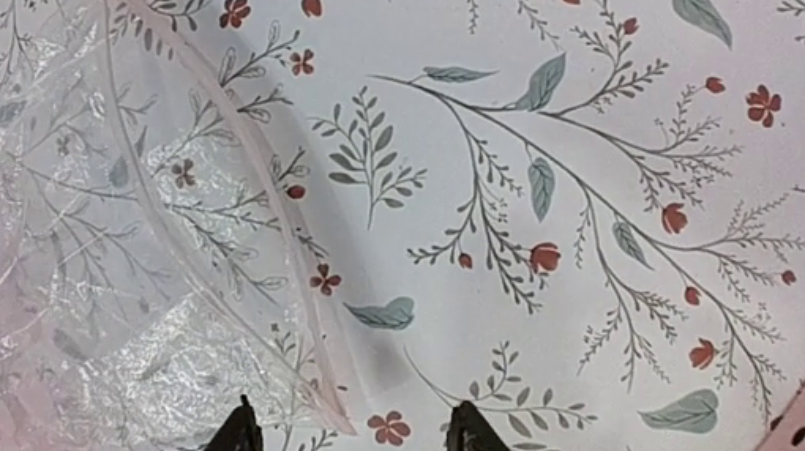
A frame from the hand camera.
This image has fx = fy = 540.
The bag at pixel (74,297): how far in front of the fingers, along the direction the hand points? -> Roughly 13.8 cm
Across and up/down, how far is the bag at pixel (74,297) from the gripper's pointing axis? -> Left 14.6 cm; down 9.3 cm
